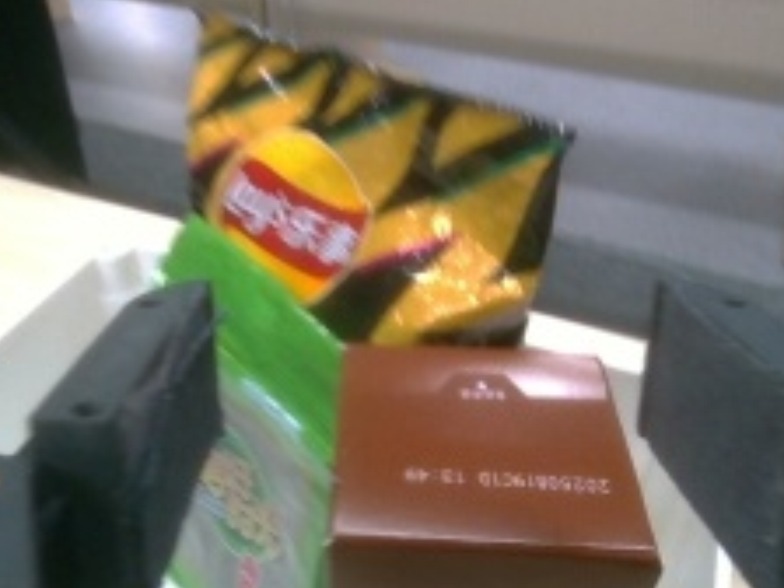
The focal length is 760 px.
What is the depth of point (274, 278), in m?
0.237
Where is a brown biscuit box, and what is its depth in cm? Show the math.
Position in the image: (495, 568)
Edge pixels: (334, 523), (649, 523)
Size in the image = 649 − 334 = 315 px
Physical size ≈ 4.9 cm
Distance from the camera = focal length × physical size ÷ size in the image = 760 × 4.9 ÷ 315 = 11.8 cm
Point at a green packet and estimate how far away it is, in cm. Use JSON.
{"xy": [246, 558], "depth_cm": 26.1}
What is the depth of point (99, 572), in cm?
7.3
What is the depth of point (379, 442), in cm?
13.5
